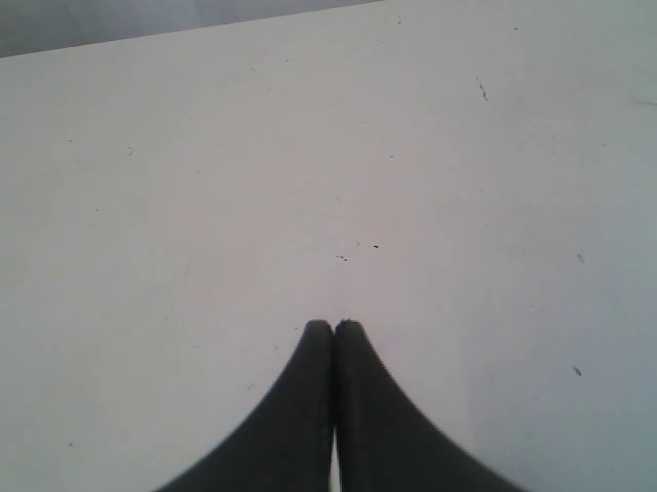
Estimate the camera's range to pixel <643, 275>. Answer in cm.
27.6 cm
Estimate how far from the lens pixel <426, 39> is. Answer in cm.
53.0 cm
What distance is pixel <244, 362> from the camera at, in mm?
272 mm
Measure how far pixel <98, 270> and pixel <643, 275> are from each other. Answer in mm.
331 mm
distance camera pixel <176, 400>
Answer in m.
0.262 m
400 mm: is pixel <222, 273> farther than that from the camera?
no
